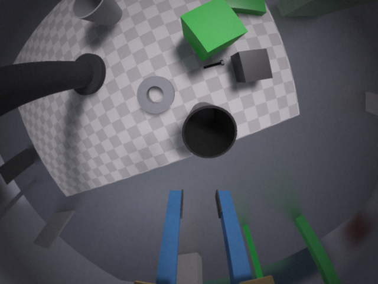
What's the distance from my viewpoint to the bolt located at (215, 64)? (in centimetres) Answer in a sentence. The bolt located at (215, 64) is at a depth of 24.6 centimeters.
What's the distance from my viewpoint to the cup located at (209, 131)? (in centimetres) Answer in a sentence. The cup located at (209, 131) is at a depth of 26.9 centimeters.
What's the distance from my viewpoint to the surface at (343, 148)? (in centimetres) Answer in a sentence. The surface at (343, 148) is at a depth of 136.2 centimeters.
